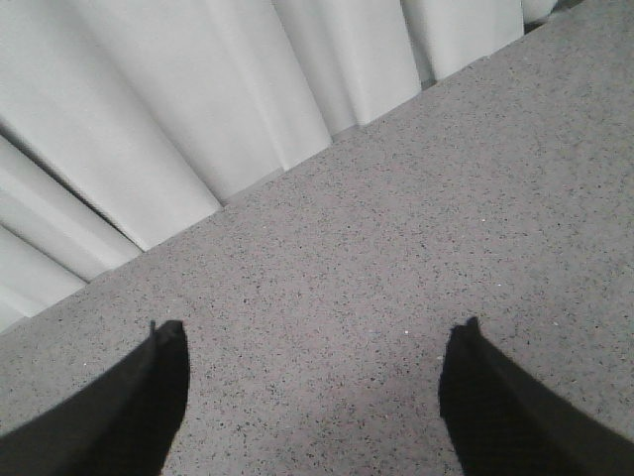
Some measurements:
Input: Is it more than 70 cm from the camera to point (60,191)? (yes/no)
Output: no
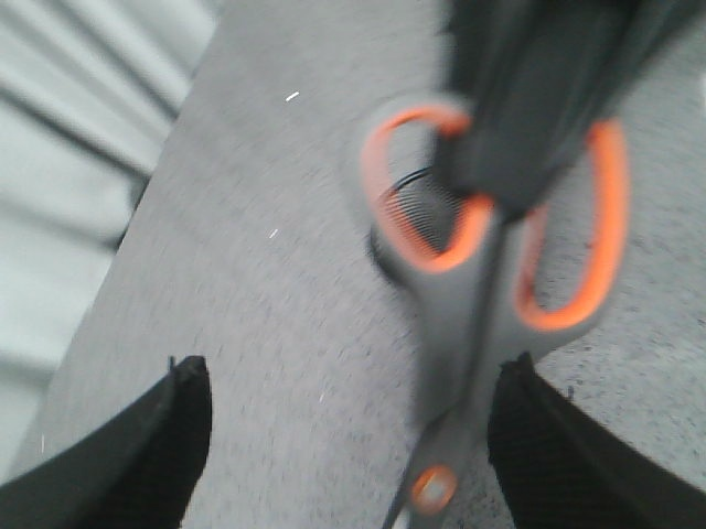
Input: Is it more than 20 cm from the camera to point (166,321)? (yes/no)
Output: yes
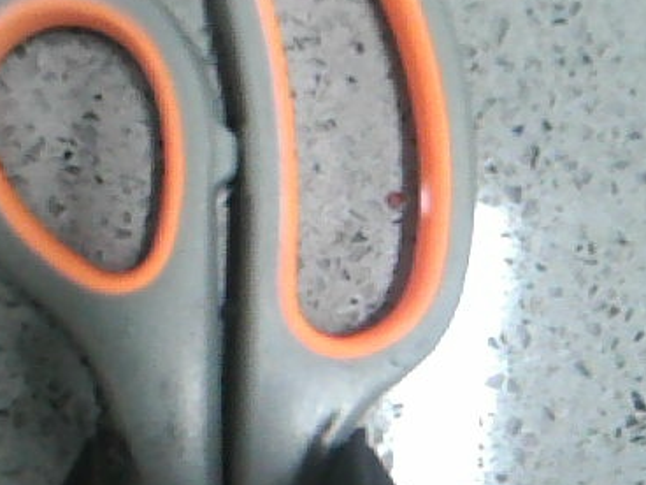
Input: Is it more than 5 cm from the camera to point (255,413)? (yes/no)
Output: yes
